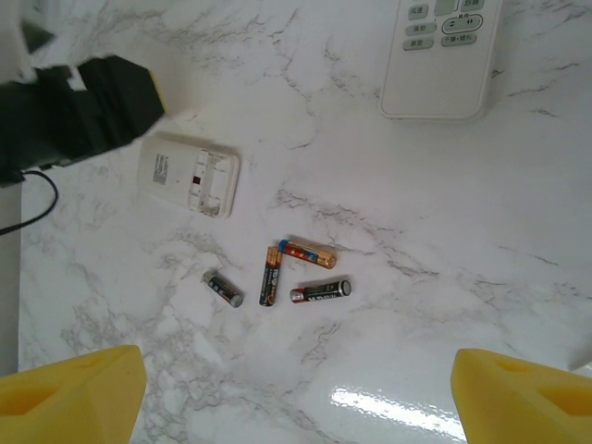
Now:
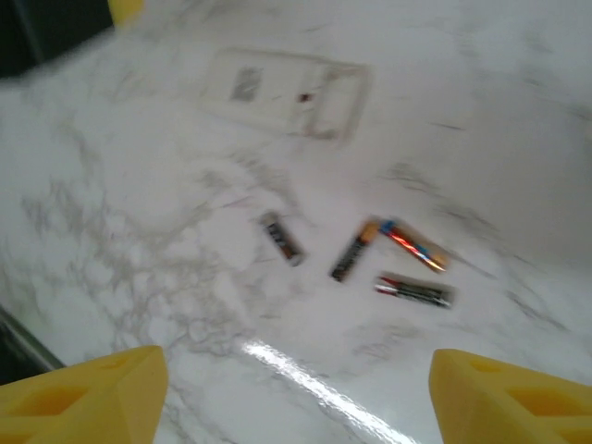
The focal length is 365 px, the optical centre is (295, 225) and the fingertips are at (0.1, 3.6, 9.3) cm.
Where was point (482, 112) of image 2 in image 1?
[317, 124]
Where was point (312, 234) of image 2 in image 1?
[242, 275]
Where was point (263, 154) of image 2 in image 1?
[192, 226]
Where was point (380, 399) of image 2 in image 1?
[333, 396]
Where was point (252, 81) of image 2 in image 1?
[163, 166]
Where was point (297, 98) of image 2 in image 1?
[191, 178]
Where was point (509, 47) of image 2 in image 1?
[315, 67]
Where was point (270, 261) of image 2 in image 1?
[223, 309]
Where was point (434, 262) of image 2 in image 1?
[323, 261]
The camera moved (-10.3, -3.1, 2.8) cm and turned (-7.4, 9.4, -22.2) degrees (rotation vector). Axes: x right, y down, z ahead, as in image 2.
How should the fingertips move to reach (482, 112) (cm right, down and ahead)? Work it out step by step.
In image 1: (317, 124)
Lens distortion: small
Corrected for the turn = (317, 124) rotated by (7.4, -9.4, 22.2) degrees = (305, 78)
Parallax in x = 305 − 482 = -177 px
Pixels from centre = 305 − 295 = 10 px
Depth = (focal length × move right − pixels from centre × move ahead) / parallax = (365 × (-10.3) − 10 × 2.8) / (-177) = (-3759.5 − 28) / (-177) = -3787.5 / (-177) = 21.4 cm
Right of the camera = (x − centre x) × depth / focal length = (482 − 295) × 21.4 / 365 = 11.0 cm
Down from the camera = (y − centre y) × depth / focal length = (112 − 225) × 21.4 / 365 = -6.6 cm
Offset = (right, down, depth) − fingertips = (11.0, -6.6, 21.4) − (0.1, 3.6, 9.3) = (10.9, -10.2, 12.1) cm
Between the fingers? no
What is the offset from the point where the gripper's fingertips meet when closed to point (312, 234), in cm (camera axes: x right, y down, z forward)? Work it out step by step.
In image 1: (242, 275)
Lens distortion: small
Corrected for the turn = (242, 275) rotated by (7.4, -9.4, 22.2) degrees = (174, 193)
Parallax in x = 174 − 312 = -138 px
Pixels from centre = 174 − 295 = -121 px
Depth = (focal length × move right − pixels from centre × move ahead) / parallax = (365 × (-10.3) − (-121) × 2.8) / (-138) = (-3759.5 − (-338.8)) / (-138) = -3420.7 / (-138) = 24.8 cm
Right of the camera = (x − centre x) × depth / focal length = (312 − 295) × 24.8 / 365 = 1.2 cm
Down from the camera = (y − centre y) × depth / focal length = (234 − 225) × 24.8 / 365 = 0.6 cm
Offset = (right, down, depth) − fingertips = (1.2, 0.6, 24.8) − (0.1, 3.6, 9.3) = (1.1, -3.0, 15.5) cm
Between the fingers? no
